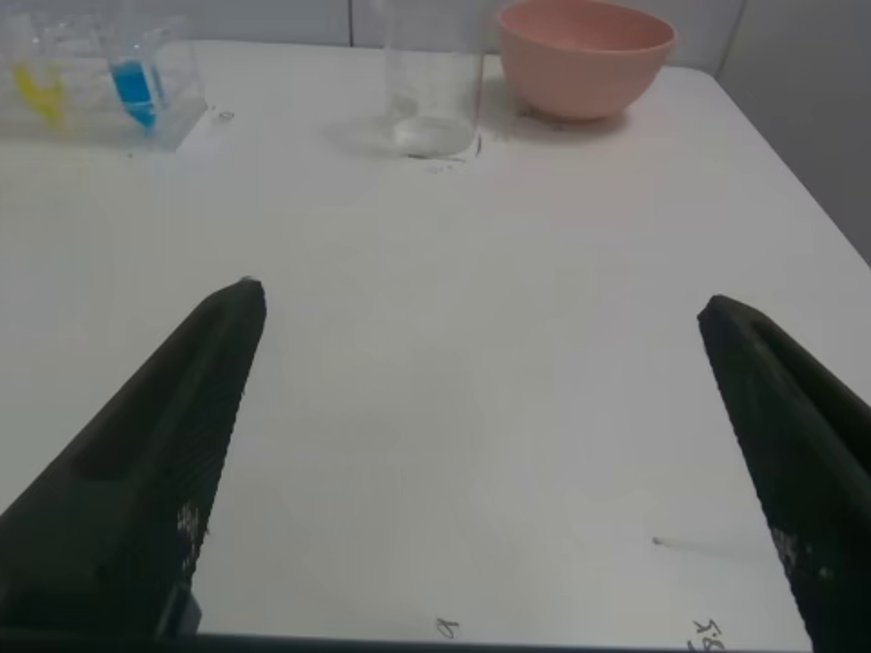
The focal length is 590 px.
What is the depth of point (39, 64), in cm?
42.1
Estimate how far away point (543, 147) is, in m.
0.479
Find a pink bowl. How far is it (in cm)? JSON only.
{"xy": [579, 82], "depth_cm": 45.7}
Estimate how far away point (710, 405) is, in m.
0.285
